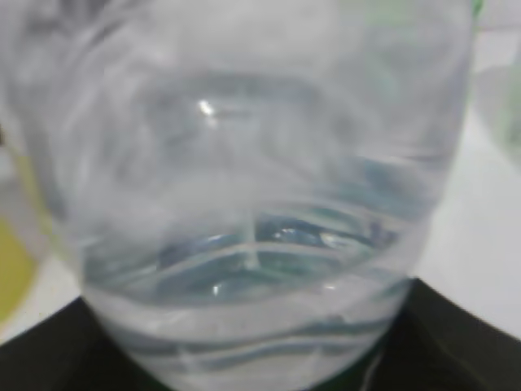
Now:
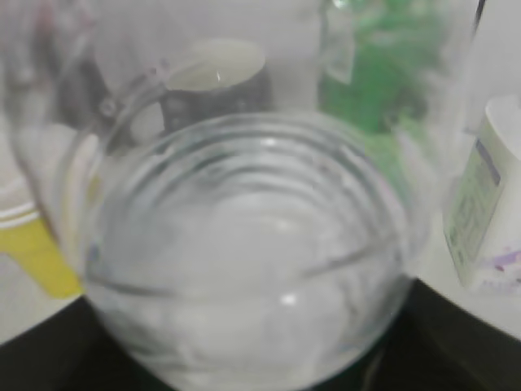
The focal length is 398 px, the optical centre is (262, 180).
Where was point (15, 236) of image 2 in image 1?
out of view
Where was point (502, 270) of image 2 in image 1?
out of view
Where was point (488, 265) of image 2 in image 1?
out of view
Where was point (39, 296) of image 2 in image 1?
out of view
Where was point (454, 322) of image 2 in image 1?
on the gripper
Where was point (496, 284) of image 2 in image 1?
out of view
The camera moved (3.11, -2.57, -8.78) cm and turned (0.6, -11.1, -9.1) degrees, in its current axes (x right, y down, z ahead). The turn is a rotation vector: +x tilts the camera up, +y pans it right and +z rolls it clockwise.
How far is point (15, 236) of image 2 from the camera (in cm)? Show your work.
Same point in image 1: out of view, so can't triangulate
Estimated depth ≈ 19.9 cm
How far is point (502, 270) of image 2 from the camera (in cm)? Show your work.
Same point in image 1: out of view, so can't triangulate
Estimated depth ≈ 21.3 cm
